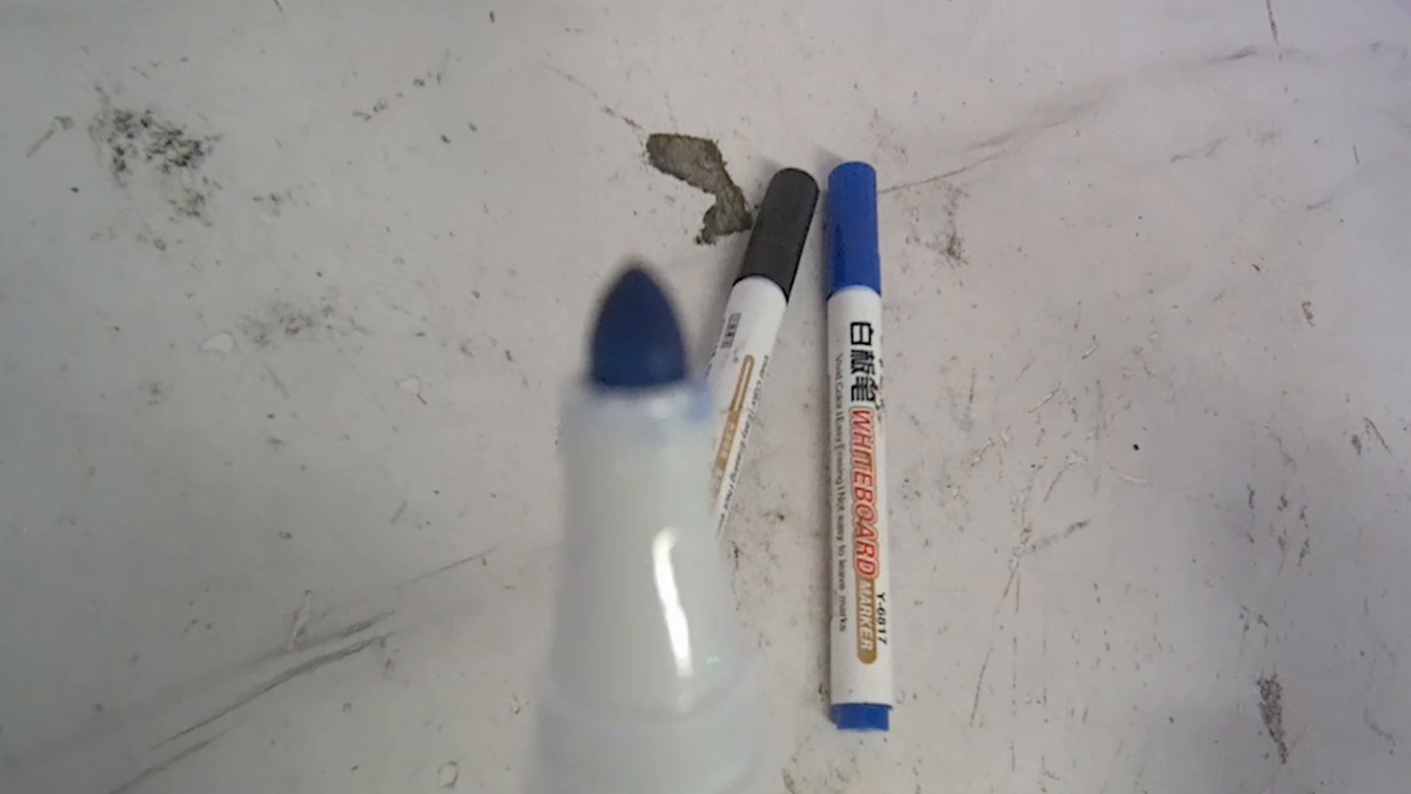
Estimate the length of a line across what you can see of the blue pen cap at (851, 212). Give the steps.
True size ≈ 3.3 cm
Endpoints: (850, 162), (853, 287)
Size in pixels = √((853 − 850)² + (287 − 162)²) = 125 px
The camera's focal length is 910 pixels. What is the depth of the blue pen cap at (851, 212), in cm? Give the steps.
Depth = focal length × true size ÷ size in pixels = 910 × 3.3 ÷ 125 = 24.0 cm
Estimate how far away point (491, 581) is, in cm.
18.0
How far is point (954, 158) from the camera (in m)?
0.280
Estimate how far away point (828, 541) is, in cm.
22.5
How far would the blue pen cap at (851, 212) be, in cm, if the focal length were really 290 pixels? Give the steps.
Depth = focal length × true size ÷ size in pixels = 290 × 3.3 ÷ 125 = 7.7 cm
